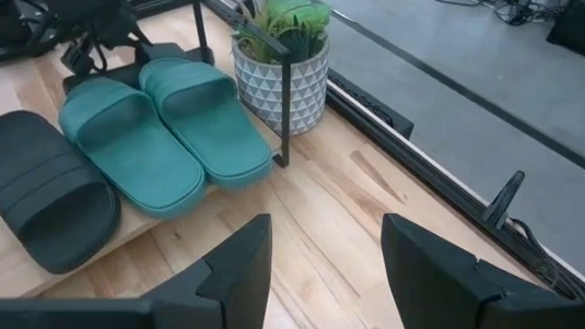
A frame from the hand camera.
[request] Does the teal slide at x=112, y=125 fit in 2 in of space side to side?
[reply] No
